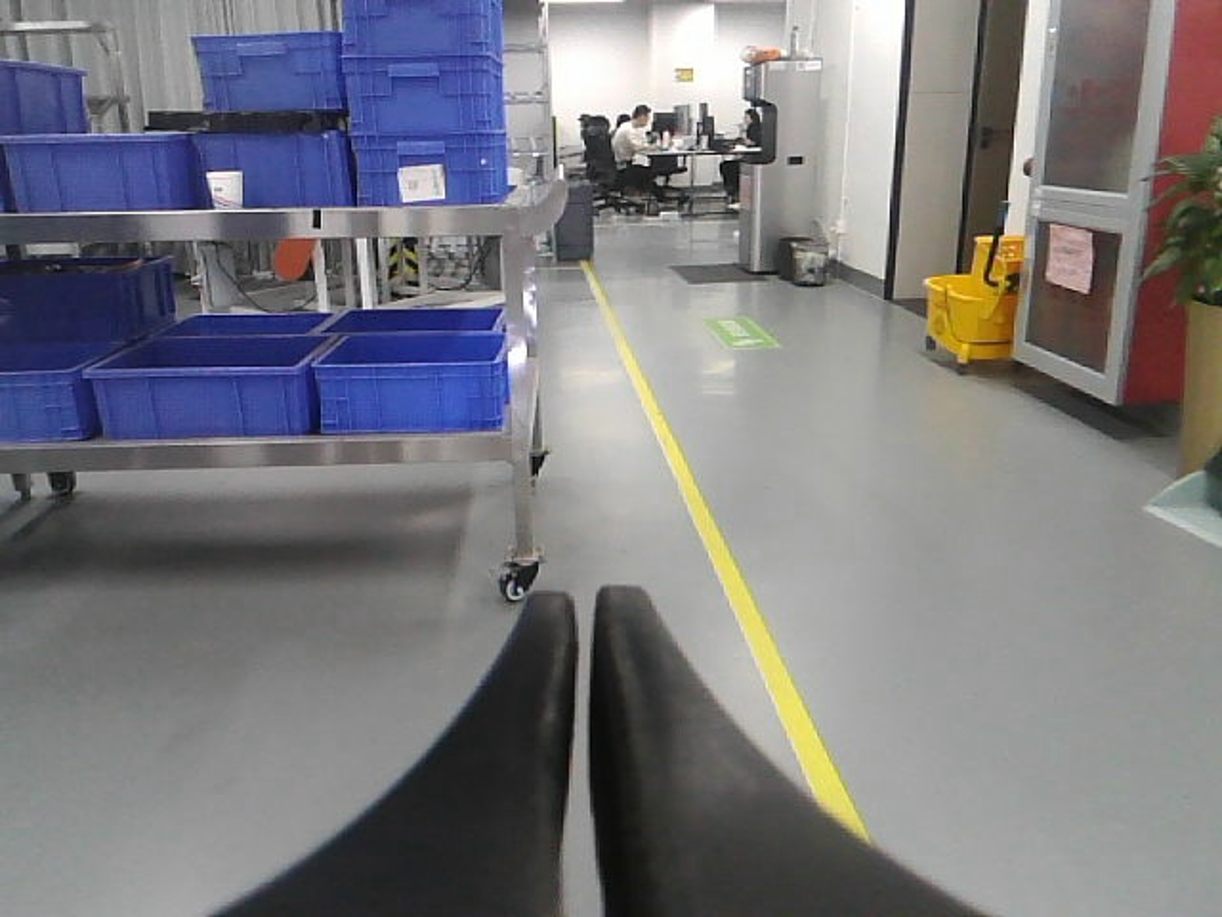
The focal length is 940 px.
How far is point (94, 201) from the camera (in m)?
1.909
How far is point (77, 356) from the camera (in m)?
2.163
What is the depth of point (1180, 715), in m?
1.684
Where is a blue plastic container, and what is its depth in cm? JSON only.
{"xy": [281, 71], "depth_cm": 197.0}
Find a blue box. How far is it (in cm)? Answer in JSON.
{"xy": [172, 386], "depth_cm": 198.2}
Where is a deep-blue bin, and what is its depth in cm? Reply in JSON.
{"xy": [48, 405], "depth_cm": 201.6}
